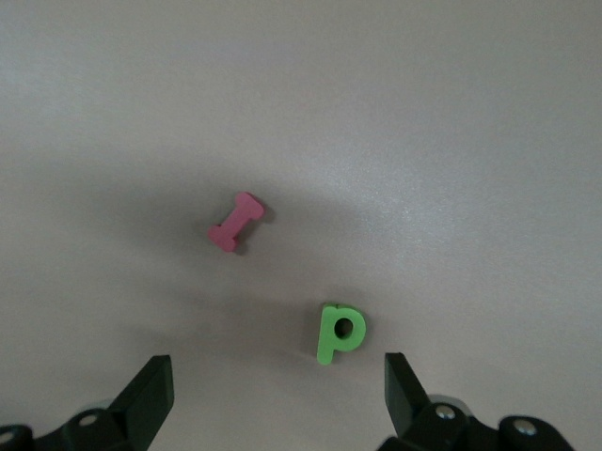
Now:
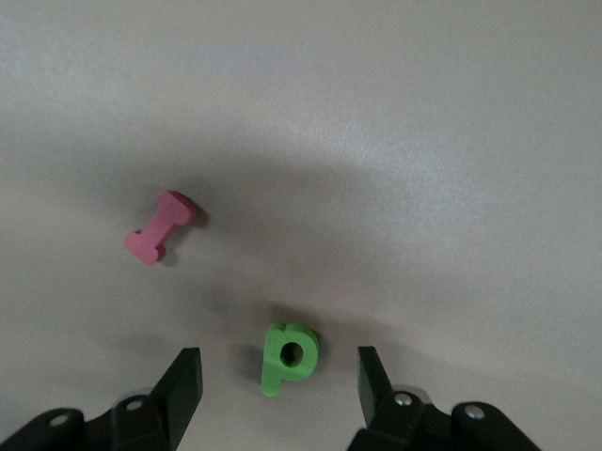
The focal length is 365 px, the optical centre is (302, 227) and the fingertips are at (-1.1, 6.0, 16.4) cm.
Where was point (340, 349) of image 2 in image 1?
[384, 326]
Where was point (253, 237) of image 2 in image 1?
[313, 231]
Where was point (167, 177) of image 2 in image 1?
[241, 180]
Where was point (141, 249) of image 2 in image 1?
[221, 239]
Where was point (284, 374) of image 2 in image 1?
[336, 345]
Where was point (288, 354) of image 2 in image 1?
[341, 327]
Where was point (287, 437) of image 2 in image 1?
[336, 402]
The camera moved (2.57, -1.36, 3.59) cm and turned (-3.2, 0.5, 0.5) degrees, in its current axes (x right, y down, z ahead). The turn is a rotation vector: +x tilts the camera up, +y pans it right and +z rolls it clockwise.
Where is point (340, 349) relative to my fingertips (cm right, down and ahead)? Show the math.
In image 1: (384, 326)
Lens distortion: small
Corrected for the turn = (384, 326) rotated by (3.2, -0.5, -0.5) degrees = (380, 304)
Shift in y = 304 - 349 = -45 px
Pixels from centre = 304 - 227 = 77 px
Depth = (focal length * move down - pixels from centre * move ahead) / shift = (365 * (-1.36) - 77 * 3.59) / (-45) = (-496.4 - 276.43) / (-45) = -772.83 / (-45) = 17.2 cm
Right of the camera = (x - centre x) * depth / focal length = (340 - 302) * 17.2 / 365 = 1.8 cm
Down from the camera = (y - centre y) * depth / focal length = (349 - 227) * 17.2 / 365 = 5.7 cm
Offset = (right, down, depth) - fingertips = (1.8, 5.7, 17.2) - (-1.1, 6.0, 16.4) = (2.9, -0.3, 0.8) cm
Between the fingers? maybe
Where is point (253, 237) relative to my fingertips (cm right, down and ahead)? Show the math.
In image 1: (313, 231)
Lens distortion: small
Corrected for the turn = (313, 231) rotated by (3.2, -0.5, -0.5) degrees = (310, 211)
Shift in x = 310 - 253 = 57 px
Pixels from centre = 310 - 302 = 8 px
Depth = (focal length * move right - pixels from centre * move ahead) / shift = (365 * 2.57 - 8 * 3.59) / 57 = (938.05 - 28.72) / 57 = 909.33 / 57 = 16.0 cm
Right of the camera = (x - centre x) * depth / focal length = (253 - 302) * 16.0 / 365 = -2.1 cm
Down from the camera = (y - centre y) * depth / focal length = (237 - 227) * 16.0 / 365 = 0.4 cm
Offset = (right, down, depth) - fingertips = (-2.1, 0.4, 16.0) - (-1.1, 6.0, 16.4) = (-1.0, -5.6, -0.4) cm
Between the fingers? no
